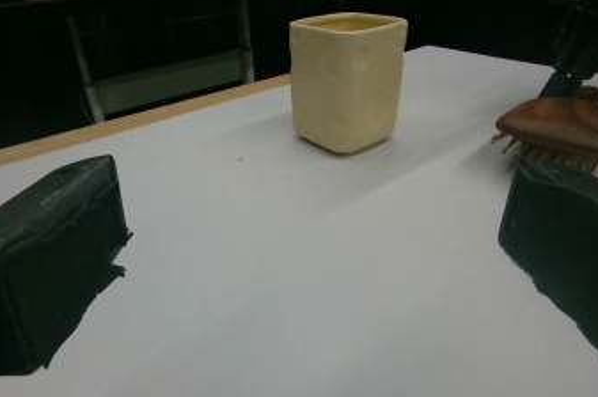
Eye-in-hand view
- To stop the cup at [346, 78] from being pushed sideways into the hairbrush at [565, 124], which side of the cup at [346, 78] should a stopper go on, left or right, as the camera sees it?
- Right.
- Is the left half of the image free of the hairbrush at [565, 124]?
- Yes.
